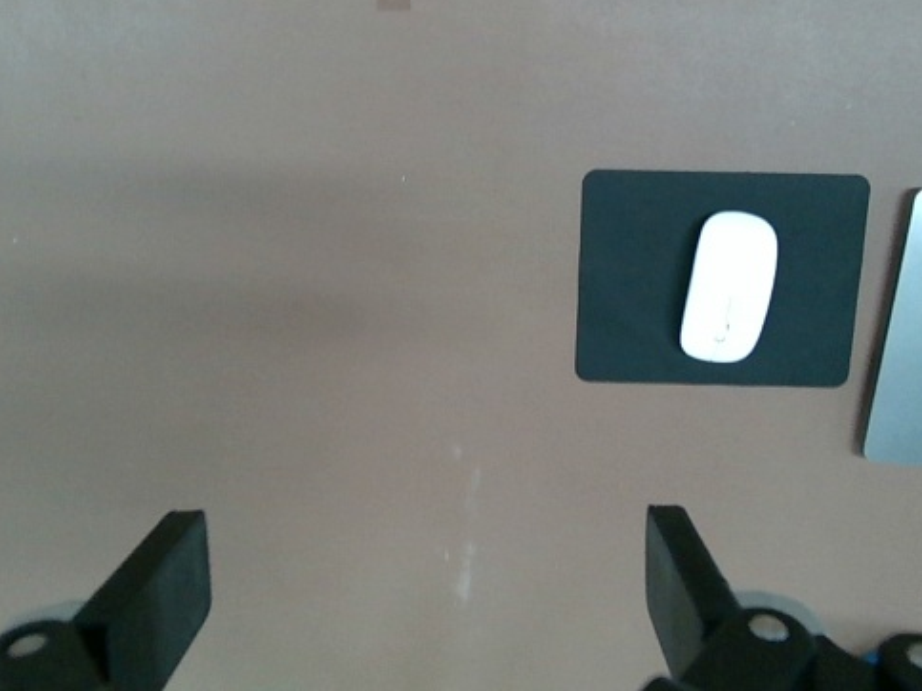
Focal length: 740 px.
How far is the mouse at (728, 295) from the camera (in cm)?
55.4
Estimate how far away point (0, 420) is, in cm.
59.4
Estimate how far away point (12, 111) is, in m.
0.544
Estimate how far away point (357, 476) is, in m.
0.592
